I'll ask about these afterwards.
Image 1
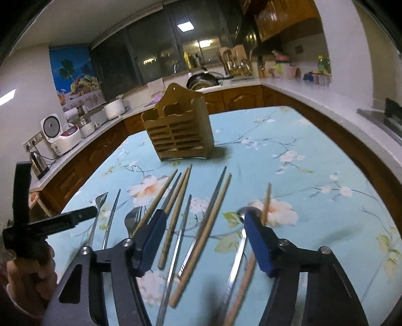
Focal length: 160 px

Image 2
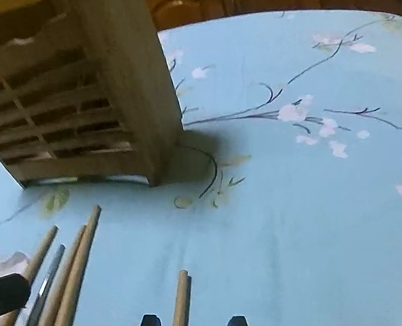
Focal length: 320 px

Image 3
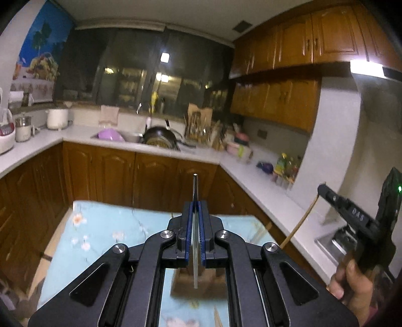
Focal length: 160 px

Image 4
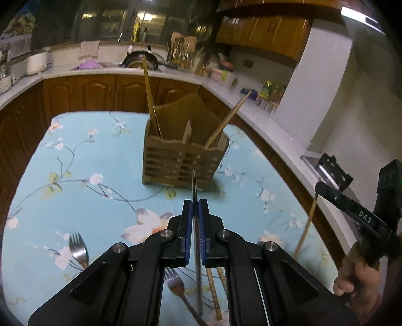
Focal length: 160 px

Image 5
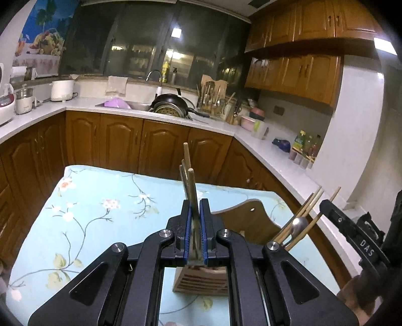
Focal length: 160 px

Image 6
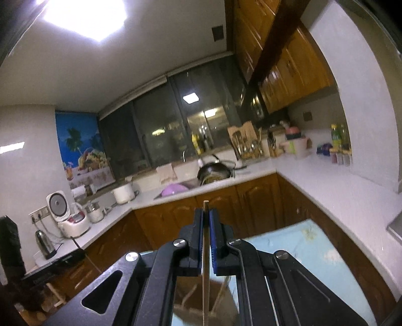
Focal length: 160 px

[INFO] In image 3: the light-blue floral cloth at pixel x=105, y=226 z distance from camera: 42.3 cm
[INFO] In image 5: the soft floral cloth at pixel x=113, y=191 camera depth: 37.3 cm
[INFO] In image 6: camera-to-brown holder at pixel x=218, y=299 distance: 20.7 cm
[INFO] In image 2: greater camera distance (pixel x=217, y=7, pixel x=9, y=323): Pixel x=217, y=7
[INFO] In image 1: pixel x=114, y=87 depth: 180.4 cm
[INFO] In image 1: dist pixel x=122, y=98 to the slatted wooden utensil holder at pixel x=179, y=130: 205.7 cm
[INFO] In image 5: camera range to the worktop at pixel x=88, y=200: 31.2 cm
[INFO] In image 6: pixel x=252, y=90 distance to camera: 168.3 cm
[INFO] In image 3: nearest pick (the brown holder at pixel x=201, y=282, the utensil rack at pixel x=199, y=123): The brown holder
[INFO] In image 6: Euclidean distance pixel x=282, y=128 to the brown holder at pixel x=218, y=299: 182.5 cm
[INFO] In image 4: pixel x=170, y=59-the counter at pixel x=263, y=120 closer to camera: The counter at pixel x=263, y=120
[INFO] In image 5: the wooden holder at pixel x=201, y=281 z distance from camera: 16.4 cm
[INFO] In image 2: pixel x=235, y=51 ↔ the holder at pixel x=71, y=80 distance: 22.0 cm
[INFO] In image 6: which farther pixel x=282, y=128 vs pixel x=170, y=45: Pixel x=282, y=128
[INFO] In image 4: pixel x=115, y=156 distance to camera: 34.1 cm
